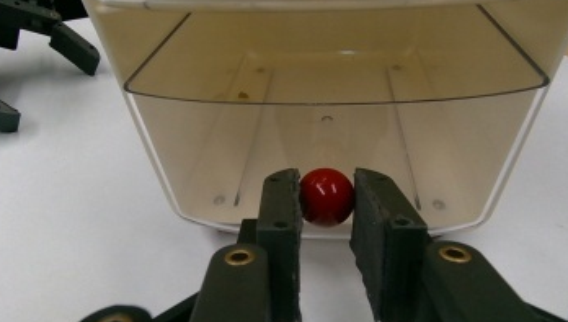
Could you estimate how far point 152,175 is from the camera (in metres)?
0.21

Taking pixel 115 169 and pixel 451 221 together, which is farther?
pixel 115 169

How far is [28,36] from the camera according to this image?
1.296ft

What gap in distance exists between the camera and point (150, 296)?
0.490ft

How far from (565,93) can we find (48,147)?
35.6 centimetres

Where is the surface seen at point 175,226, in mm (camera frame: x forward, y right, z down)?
(178, -54, 33)

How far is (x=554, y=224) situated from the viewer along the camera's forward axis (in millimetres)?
162

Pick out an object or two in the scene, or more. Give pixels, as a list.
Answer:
- box (154, 141)

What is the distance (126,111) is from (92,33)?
184mm

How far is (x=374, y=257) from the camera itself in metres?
0.08

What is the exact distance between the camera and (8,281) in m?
0.16

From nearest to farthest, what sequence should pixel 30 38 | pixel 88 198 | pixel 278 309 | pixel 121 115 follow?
1. pixel 278 309
2. pixel 88 198
3. pixel 121 115
4. pixel 30 38

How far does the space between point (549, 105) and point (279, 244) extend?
9.87 inches

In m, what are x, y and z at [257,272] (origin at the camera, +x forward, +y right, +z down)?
(0.064, -0.005, 0.020)

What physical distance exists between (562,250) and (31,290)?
23.5 centimetres

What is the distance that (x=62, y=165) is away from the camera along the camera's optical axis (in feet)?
0.73

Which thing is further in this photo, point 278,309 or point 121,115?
point 121,115

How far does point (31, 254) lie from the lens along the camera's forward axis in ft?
0.56
